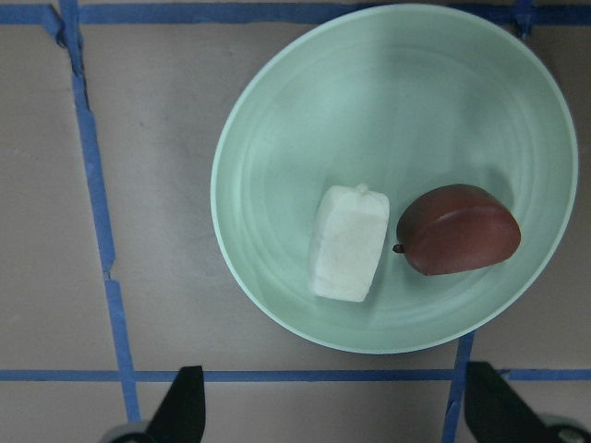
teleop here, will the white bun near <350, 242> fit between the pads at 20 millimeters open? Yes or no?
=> No
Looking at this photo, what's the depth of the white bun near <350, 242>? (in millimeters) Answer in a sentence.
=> The white bun near <350, 242> sits 222 millimeters from the camera.
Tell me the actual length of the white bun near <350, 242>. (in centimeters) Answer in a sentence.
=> Judging from the image, the white bun near <350, 242> is about 6.3 centimeters long.
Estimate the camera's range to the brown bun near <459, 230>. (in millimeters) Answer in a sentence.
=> Along the camera's viewing axis, the brown bun near <459, 230> is 227 millimeters out.
